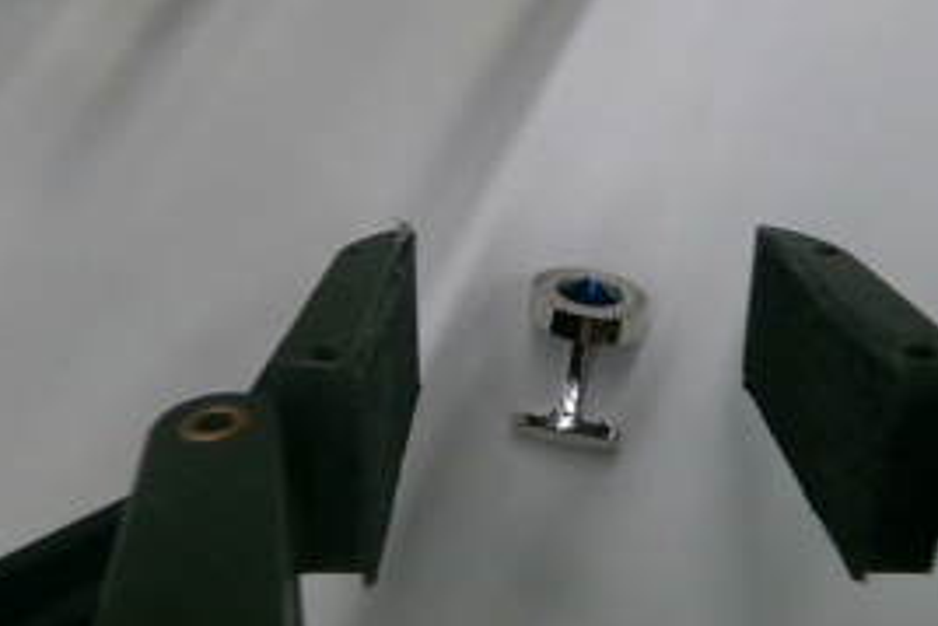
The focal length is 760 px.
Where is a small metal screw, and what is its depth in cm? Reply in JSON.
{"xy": [589, 306], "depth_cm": 12.2}
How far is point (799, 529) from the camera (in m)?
0.12
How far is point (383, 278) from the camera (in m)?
0.09
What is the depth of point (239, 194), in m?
0.14
